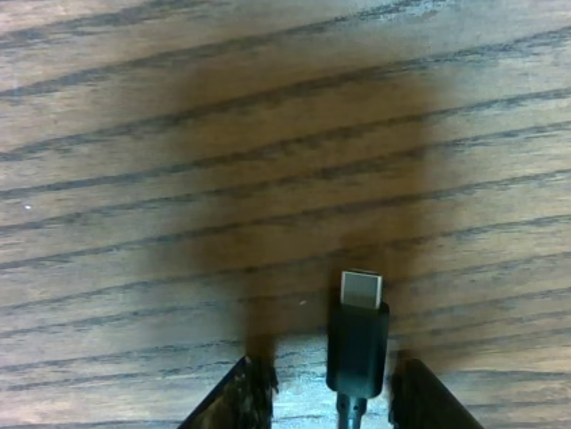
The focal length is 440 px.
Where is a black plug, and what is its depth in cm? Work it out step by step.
Location: (361, 313)
Endpoints: (328, 366), (384, 369)
Apparent size = √((384 - 328)² + (369 - 366)²) = 56 px
Actual size ≈ 1.1 cm
Depth = focal length · actual size / apparent size = 440 · 1.1 / 56 = 8.6 cm
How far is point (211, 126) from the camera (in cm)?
8.3
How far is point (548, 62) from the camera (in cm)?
8.1
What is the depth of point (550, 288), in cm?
9.3
